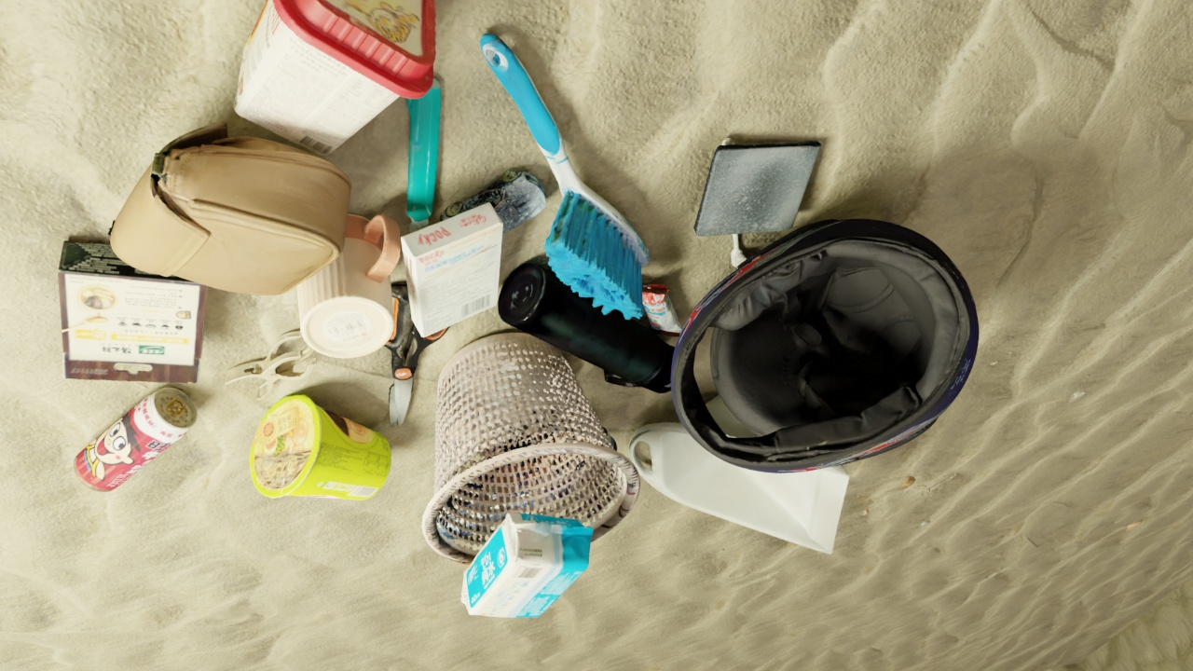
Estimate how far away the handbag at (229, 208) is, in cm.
66.3
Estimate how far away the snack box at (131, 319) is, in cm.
76.5
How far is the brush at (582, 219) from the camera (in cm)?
77.5
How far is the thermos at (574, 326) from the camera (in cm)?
93.8
